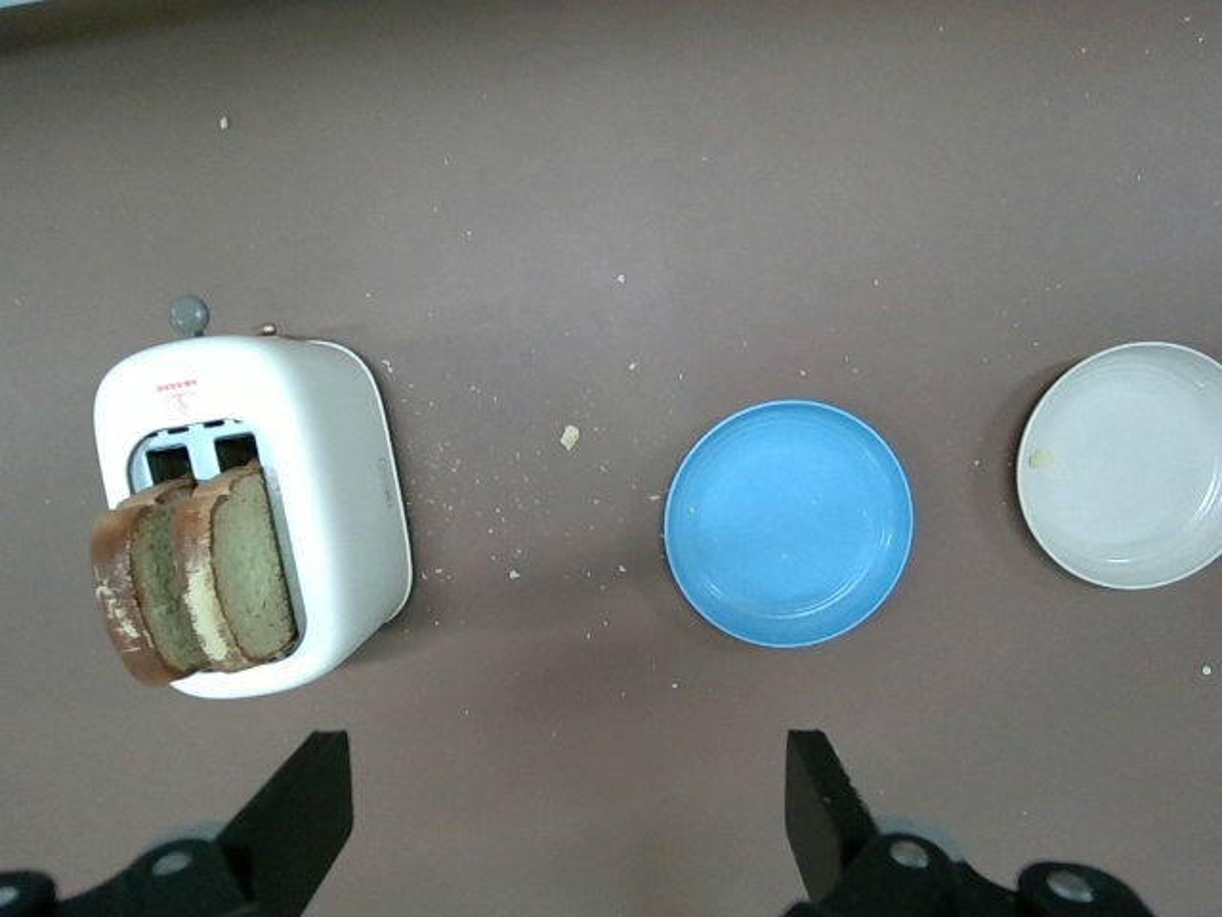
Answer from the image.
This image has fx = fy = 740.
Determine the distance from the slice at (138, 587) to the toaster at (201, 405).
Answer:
About 11.3 centimeters.
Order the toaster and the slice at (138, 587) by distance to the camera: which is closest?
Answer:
The slice.
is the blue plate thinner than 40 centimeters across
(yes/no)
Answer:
Yes.
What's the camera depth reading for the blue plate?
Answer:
About 60.0 centimeters.
